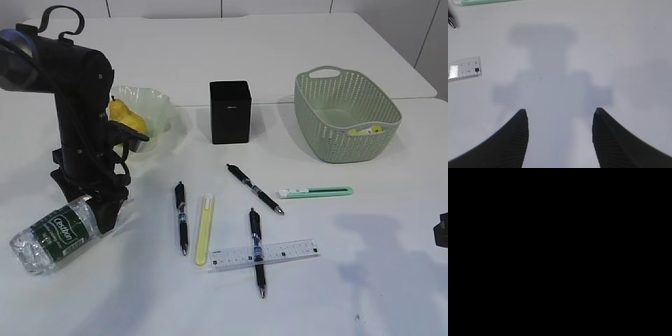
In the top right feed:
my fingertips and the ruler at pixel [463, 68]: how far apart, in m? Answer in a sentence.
The ruler at pixel [463, 68] sits 0.193 meters from the gripper's fingertips.

